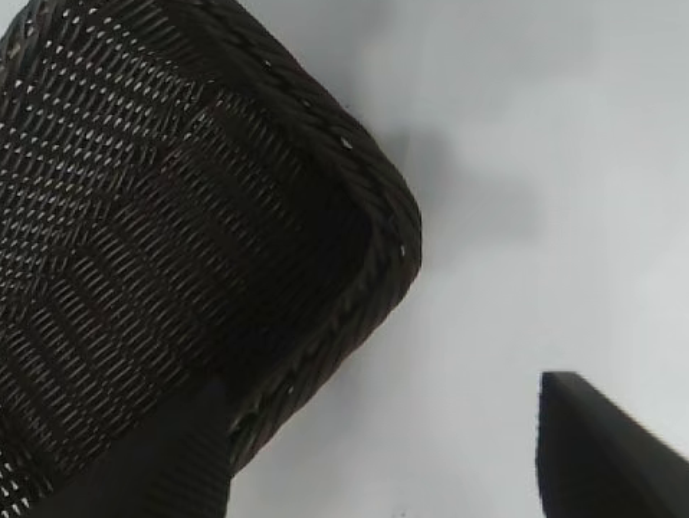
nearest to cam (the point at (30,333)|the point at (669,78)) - The point at (669,78).
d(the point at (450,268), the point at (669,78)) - 117 mm.
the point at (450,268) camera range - 320 mm.
